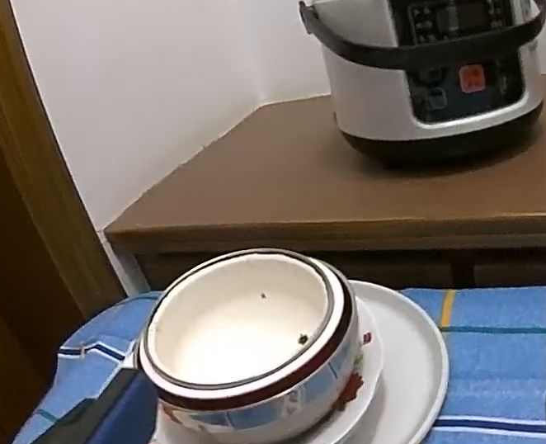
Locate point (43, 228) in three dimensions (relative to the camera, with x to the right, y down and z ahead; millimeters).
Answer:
(-229, 5, 466)

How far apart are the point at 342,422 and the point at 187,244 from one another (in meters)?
0.290

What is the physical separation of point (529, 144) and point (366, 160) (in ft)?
0.534

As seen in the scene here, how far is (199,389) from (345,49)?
0.973 ft

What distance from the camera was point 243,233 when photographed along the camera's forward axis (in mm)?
455

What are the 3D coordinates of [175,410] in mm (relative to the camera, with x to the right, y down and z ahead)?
(-49, 90, 231)

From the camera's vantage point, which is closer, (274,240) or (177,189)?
(274,240)

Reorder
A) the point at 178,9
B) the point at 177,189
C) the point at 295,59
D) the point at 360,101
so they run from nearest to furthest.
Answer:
1. the point at 360,101
2. the point at 177,189
3. the point at 178,9
4. the point at 295,59

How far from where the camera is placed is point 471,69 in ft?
1.233

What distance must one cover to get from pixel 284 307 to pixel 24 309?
0.411 metres

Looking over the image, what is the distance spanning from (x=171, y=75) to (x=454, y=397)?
20.93 inches

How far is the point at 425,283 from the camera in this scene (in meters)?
0.400

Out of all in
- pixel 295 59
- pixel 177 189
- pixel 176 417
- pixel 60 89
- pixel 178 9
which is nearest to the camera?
pixel 176 417

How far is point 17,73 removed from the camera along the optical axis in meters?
0.431

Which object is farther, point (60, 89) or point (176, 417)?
point (60, 89)

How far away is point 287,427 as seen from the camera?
0.769ft

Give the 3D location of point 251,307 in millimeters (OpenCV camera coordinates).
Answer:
(-14, 55, 324)

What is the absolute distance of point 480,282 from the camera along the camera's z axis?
377 millimetres

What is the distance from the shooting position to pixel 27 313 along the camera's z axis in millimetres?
572

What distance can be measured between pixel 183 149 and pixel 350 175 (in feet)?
0.896

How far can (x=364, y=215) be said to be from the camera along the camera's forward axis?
0.400 meters

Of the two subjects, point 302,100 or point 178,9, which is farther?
point 302,100

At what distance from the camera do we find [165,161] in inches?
24.98
